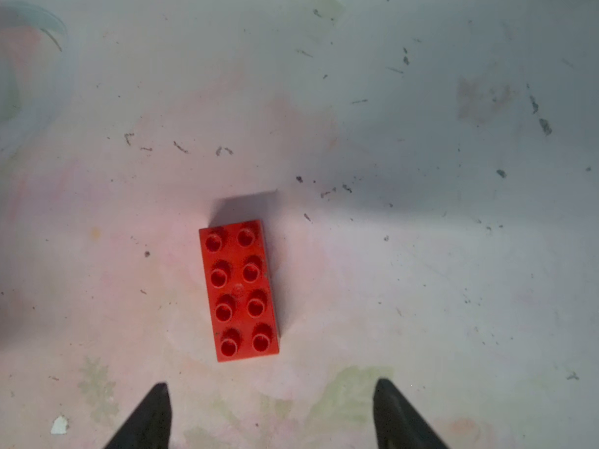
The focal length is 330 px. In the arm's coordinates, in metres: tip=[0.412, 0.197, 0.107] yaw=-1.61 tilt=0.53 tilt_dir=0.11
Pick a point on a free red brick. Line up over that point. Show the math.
Free red brick: pixel (239, 290)
Where the gripper would land: (277, 323)
Offset right in the image ≈ -0.019 m
Offset up in the image ≈ 0.015 m
Image right, in the arm's axes = (cos(yaw), sin(yaw)) = (cos(-1.61), sin(-1.61)) = (-0.039, -0.999)
Image up, in the arm's axes = (-sin(yaw), cos(yaw)) = (0.999, -0.039)
Move = offset right × image right + offset up × image up = -0.019 × (-0.039, -0.999) + 0.015 × (0.999, -0.039) = (0.016, 0.018) m
New position = tip + move = (0.412, 0.197) + (0.016, 0.018) = (0.428, 0.215) m
Distance to move = √(0.016² + 0.018²) = 0.024 m
Lined up before moving (within 0.02 m)? 0.024 ≥ 0.02, so no
